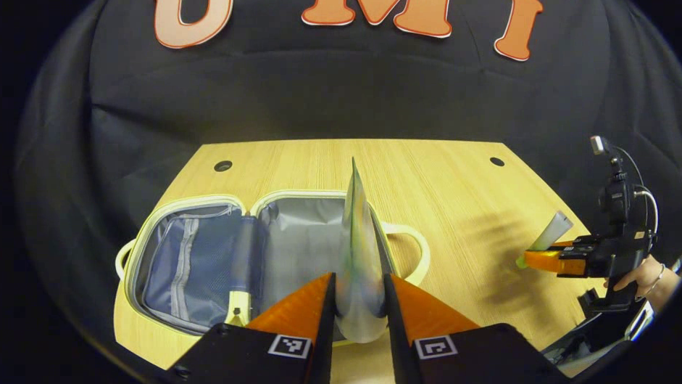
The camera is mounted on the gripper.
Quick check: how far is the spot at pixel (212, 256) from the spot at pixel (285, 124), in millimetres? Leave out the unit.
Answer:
477
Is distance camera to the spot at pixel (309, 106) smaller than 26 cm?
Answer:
nope
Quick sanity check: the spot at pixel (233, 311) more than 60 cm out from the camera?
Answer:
nope
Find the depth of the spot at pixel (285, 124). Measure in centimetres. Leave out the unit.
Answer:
66.1
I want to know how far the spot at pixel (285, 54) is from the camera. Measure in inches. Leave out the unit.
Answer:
18.9
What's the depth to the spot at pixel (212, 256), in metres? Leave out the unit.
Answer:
0.353
